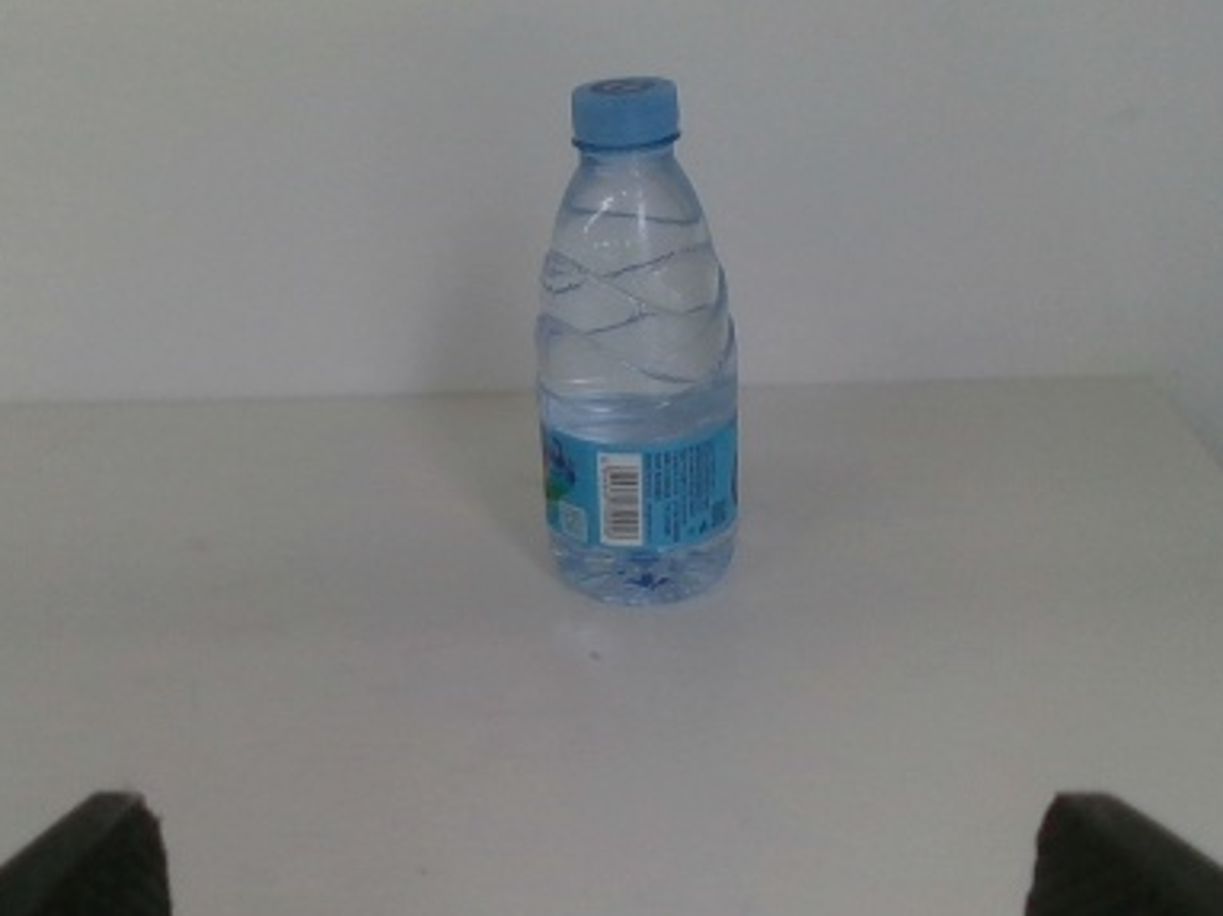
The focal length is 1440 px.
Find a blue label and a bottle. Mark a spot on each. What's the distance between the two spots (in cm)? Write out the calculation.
Blue label: pixel (633, 493), depth ≈ 46.6 cm
Bottle: pixel (633, 301), depth ≈ 44.6 cm
Gap across the image ≈ 5.9 cm
Depth gap = 46.6 - 44.6 = 2.0 cm
Distance = √(gap across the image² + depth gap²) = √(5.9² + 2.0²) = 6.2 cm
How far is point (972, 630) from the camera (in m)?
0.467
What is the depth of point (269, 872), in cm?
38.1
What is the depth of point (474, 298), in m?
0.641
